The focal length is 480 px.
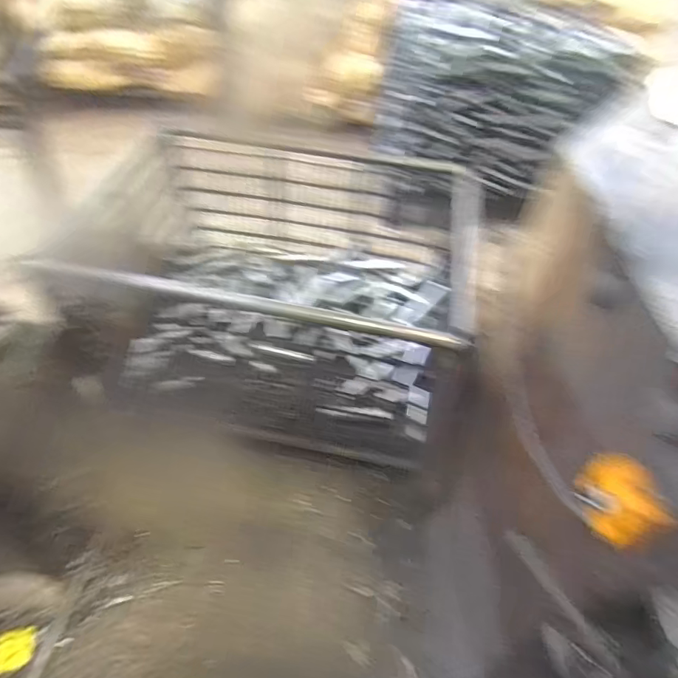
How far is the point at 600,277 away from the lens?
72.6cm

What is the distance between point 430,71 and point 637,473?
1873mm

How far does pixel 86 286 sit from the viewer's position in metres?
1.379

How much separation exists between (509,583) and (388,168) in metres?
1.286

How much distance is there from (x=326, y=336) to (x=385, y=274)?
0.311 metres

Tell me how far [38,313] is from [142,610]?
827 mm

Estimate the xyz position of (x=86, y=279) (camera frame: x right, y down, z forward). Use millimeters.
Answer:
(-729, -172, 1382)

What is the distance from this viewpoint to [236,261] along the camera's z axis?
71.05 inches

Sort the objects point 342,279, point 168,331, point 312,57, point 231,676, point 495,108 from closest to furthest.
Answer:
point 231,676 < point 168,331 < point 342,279 < point 495,108 < point 312,57

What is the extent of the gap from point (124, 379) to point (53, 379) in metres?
0.180

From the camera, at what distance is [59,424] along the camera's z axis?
4.151 feet

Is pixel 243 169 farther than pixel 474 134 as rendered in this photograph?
No

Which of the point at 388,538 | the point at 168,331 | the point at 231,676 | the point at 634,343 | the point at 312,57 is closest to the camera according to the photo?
the point at 634,343

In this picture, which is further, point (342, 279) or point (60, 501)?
point (342, 279)

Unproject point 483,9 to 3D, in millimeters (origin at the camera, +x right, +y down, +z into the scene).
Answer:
(594, -1357, 1964)

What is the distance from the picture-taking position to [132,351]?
57.99 inches

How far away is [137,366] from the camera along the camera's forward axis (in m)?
1.460

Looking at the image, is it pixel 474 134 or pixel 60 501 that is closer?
pixel 60 501

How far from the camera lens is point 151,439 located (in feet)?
4.546

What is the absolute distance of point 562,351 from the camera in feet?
2.693

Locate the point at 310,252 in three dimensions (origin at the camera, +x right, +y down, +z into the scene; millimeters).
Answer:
(-107, -325, 1803)

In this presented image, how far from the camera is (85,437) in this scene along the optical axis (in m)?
1.303

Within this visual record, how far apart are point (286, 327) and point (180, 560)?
762 mm
